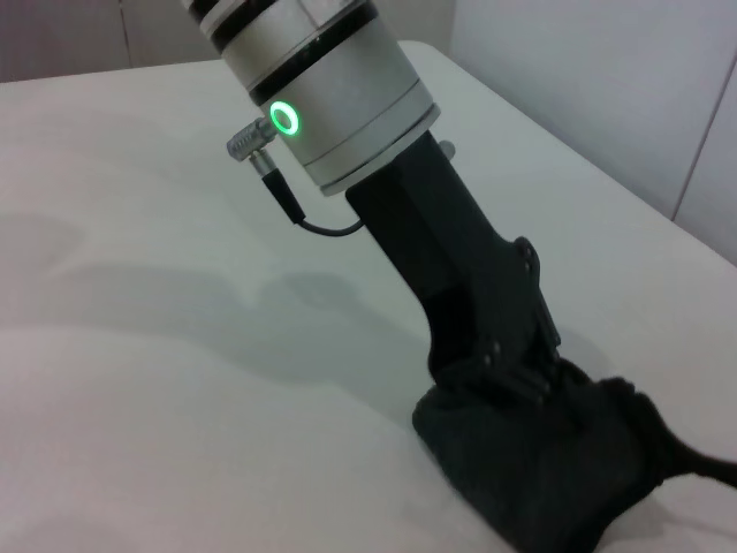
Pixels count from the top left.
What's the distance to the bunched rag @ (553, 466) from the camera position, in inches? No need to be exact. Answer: 12 in
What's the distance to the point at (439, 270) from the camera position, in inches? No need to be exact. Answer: 12 in
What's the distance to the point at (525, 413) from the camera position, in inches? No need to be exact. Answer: 12 in
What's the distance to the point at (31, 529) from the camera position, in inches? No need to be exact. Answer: 12 in
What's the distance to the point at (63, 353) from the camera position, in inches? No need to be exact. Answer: 16 in
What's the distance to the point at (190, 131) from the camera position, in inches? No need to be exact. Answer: 24 in
